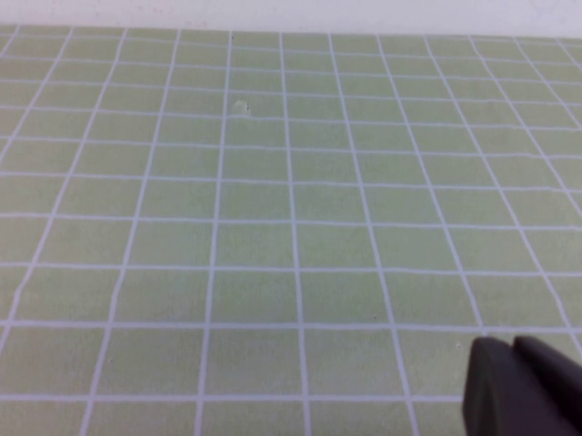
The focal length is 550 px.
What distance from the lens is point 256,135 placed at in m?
0.46

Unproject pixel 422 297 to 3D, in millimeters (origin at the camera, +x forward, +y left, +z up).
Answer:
(345, -83, -42)

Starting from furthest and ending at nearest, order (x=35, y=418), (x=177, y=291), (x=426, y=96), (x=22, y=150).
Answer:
1. (x=426, y=96)
2. (x=22, y=150)
3. (x=177, y=291)
4. (x=35, y=418)

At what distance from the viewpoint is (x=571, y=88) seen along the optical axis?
0.57m

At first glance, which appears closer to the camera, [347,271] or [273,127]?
[347,271]

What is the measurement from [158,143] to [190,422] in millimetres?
238

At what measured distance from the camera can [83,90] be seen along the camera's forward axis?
48.2cm

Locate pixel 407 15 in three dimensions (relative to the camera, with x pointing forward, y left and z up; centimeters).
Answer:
(61.6, -13.1, 23.8)

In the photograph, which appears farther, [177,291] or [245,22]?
[245,22]

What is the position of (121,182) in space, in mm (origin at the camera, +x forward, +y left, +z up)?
(399, 121, 34)

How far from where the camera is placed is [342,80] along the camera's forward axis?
0.54 m

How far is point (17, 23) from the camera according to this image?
0.56 metres

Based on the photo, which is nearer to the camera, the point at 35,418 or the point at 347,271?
the point at 35,418

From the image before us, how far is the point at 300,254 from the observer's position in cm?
36.1

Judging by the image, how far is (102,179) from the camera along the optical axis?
1.308 ft

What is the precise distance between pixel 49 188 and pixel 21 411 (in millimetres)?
170

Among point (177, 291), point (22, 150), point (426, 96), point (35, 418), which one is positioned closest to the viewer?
point (35, 418)

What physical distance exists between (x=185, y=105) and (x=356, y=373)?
287 mm

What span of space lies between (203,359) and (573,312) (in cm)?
23.0

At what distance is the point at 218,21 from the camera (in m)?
0.59

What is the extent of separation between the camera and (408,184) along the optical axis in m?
0.43

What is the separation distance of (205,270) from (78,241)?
0.275ft

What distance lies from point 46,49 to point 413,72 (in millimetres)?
357
